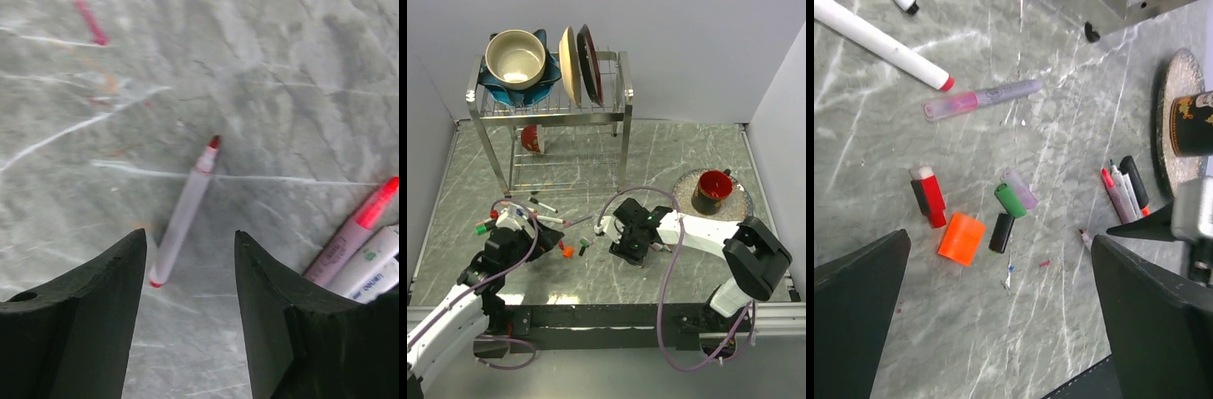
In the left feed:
Prompt: the slim white pen at pixel (x=184, y=212) how wide
(Unit: cm)
Response: Around 1.0 centimetres.

